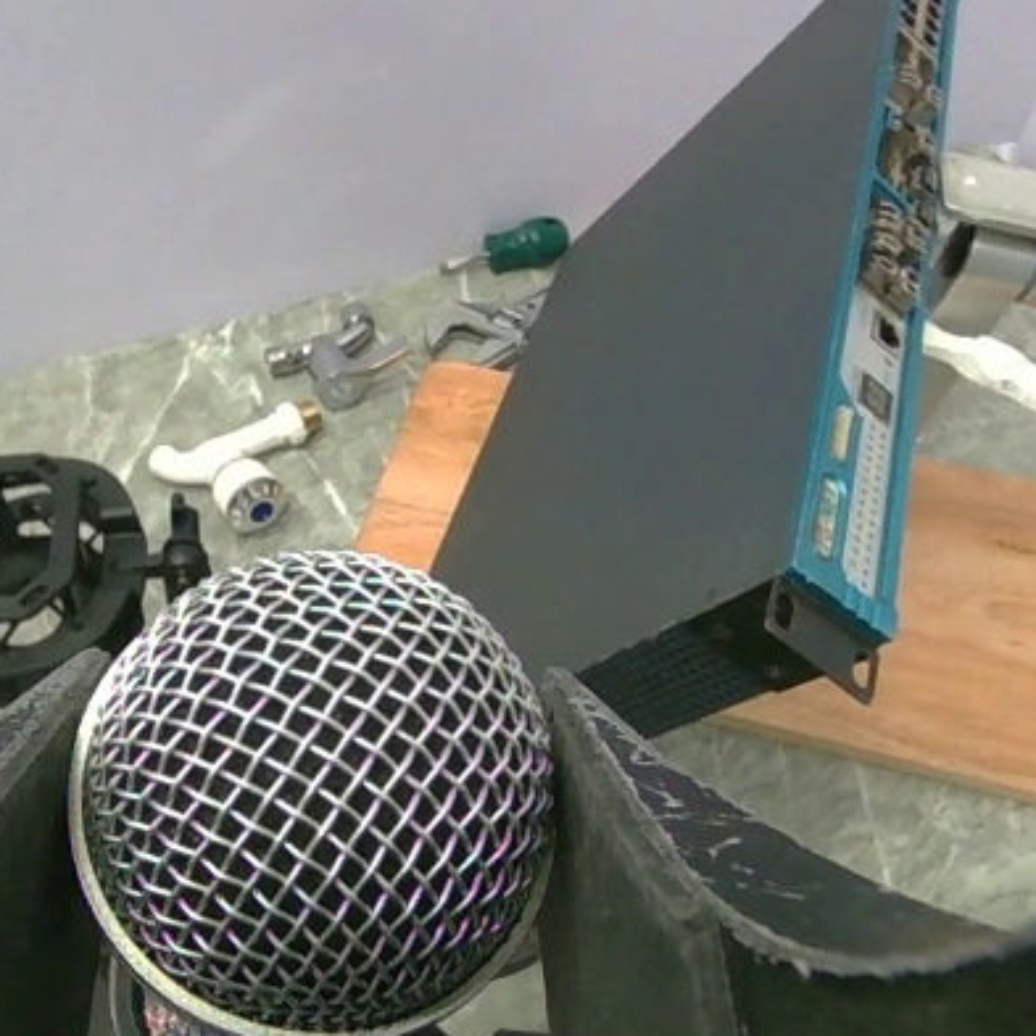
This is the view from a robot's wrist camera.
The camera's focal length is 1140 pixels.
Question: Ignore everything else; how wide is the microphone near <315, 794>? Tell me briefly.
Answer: roughly 5.2cm

